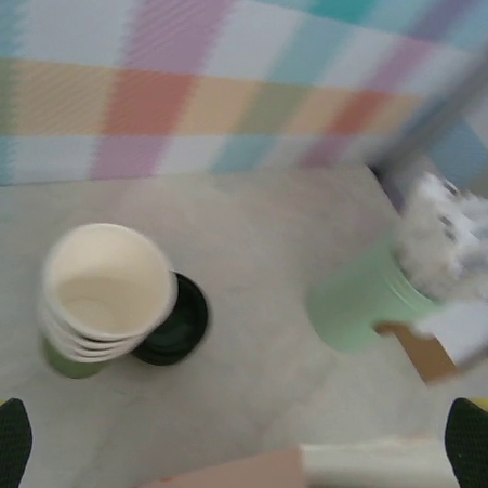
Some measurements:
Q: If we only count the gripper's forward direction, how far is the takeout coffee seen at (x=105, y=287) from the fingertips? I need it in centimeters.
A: 25.3 centimeters
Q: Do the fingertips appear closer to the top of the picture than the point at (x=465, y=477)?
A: yes
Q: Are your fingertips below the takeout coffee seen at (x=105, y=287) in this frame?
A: yes
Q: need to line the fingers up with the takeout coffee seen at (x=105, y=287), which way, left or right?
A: left
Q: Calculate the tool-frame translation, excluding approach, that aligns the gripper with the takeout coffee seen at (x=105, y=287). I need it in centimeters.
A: 11.0 centimeters left, 10.9 centimeters down
